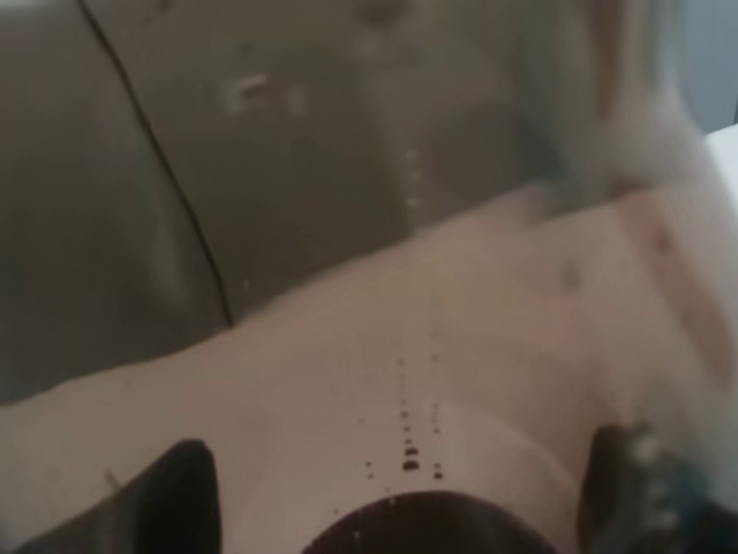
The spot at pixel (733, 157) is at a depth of 0.291m.
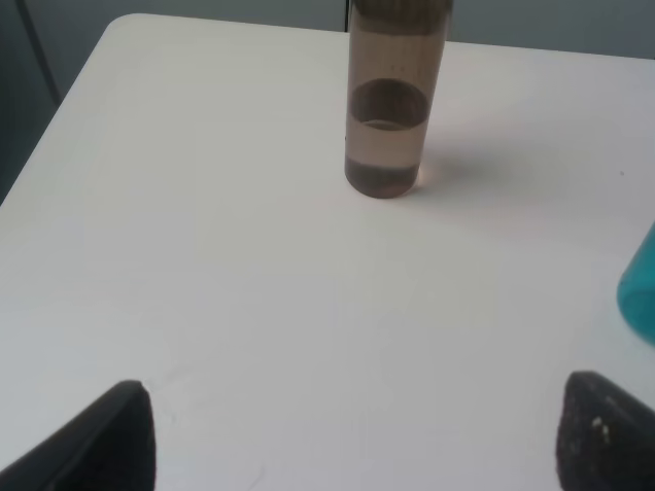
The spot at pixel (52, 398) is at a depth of 0.373m.
